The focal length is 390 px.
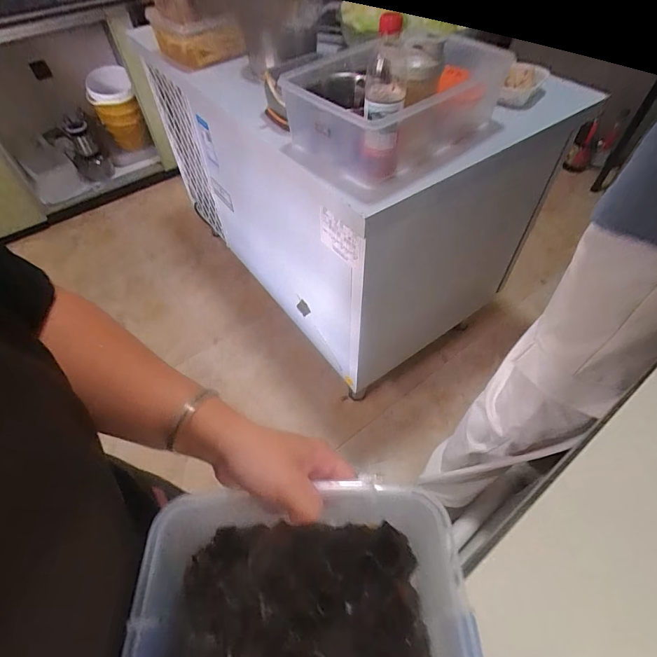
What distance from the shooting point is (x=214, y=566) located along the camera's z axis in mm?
302

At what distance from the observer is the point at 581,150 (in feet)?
5.811

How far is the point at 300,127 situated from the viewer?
76.4cm

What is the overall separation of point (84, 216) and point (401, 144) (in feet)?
6.544

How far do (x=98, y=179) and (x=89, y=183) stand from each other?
6.3 cm

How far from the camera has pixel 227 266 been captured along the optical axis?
5.456 ft

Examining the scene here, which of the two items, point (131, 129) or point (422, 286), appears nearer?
point (422, 286)

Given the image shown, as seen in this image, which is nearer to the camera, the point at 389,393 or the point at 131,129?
the point at 389,393

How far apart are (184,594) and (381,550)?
0.149 meters

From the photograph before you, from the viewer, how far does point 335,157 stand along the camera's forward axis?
2.364 ft

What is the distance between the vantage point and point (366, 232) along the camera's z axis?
66.7cm

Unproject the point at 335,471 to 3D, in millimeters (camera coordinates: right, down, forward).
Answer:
(5, 109, 302)

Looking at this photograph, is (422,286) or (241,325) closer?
(422,286)

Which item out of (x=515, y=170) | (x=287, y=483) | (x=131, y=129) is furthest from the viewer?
(x=131, y=129)

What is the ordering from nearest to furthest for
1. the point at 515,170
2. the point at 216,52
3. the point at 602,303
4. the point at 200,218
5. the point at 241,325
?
1. the point at 602,303
2. the point at 515,170
3. the point at 216,52
4. the point at 241,325
5. the point at 200,218

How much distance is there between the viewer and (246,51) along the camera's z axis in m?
0.938

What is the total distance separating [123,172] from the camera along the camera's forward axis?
2.037 m

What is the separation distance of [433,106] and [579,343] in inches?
17.57

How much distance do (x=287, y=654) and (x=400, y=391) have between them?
3.575ft

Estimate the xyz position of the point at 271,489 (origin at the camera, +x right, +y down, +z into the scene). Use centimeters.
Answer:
(-3.8, 10.6, 25.9)

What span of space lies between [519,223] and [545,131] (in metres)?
0.247

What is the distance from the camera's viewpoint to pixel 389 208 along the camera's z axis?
0.649 metres

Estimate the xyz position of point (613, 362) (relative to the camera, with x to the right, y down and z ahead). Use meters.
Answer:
(0.431, 0.051, 0.595)
